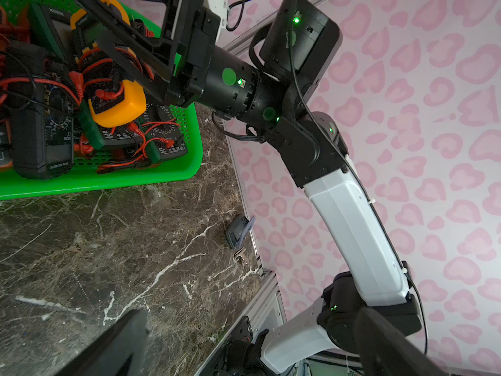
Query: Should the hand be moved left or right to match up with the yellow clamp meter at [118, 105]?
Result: left
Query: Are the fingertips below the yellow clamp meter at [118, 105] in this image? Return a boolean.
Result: true
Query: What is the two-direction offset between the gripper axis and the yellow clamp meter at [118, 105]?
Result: left by 15.8 cm, then up by 6.0 cm
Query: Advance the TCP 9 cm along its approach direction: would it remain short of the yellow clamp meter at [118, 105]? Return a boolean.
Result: true
